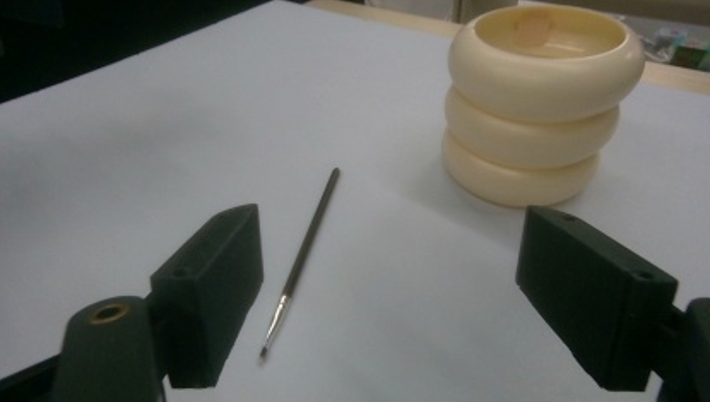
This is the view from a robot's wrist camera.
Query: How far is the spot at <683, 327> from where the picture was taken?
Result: about 2.5 in
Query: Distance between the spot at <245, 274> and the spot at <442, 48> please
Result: about 16.3 in
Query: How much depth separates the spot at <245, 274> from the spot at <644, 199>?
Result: about 6.3 in
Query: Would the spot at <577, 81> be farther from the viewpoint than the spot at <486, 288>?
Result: no
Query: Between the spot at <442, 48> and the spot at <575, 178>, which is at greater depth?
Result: the spot at <442, 48>
